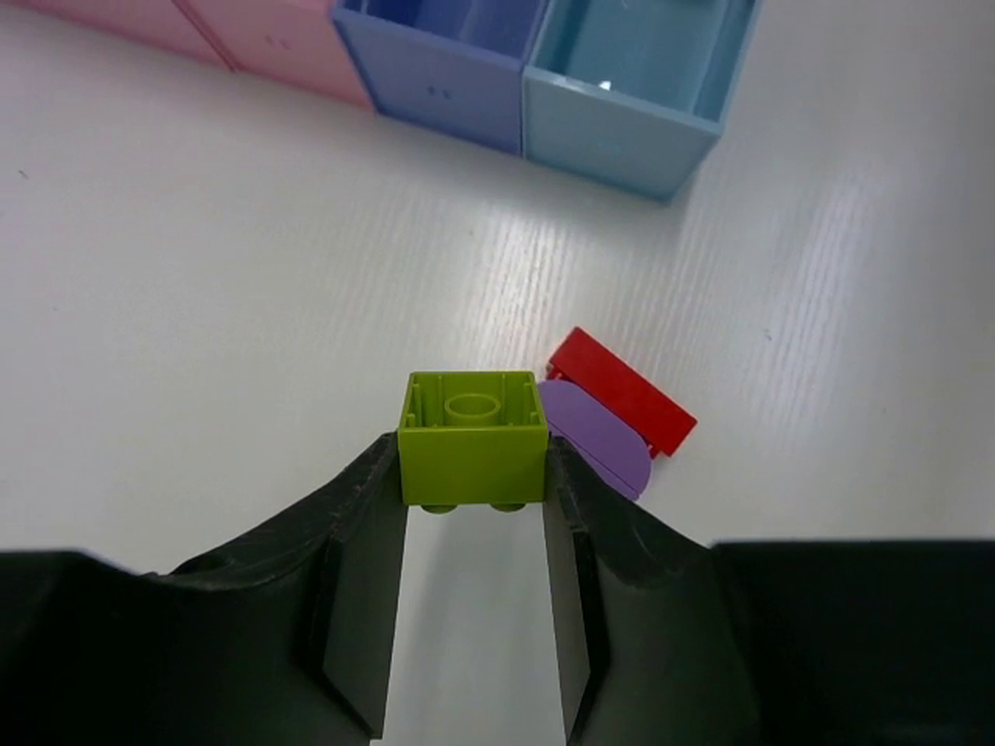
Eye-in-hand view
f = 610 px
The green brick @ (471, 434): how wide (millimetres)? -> Approximately 31 mm.
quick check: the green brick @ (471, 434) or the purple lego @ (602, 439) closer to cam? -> The green brick.
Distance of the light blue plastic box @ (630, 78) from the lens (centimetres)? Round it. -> Approximately 29 cm.
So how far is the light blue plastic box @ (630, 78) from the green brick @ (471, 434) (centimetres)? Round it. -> Approximately 23 cm.
